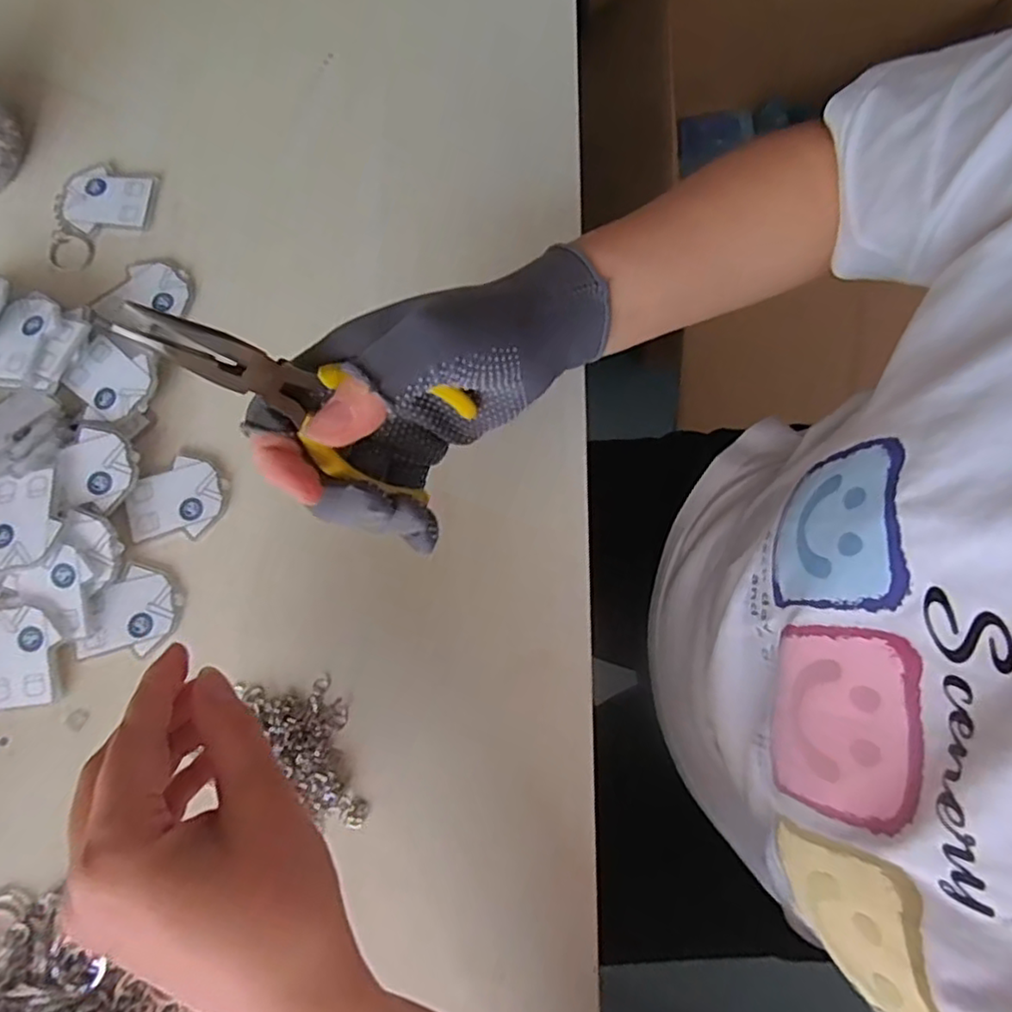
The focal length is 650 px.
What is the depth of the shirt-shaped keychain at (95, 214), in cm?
39.9
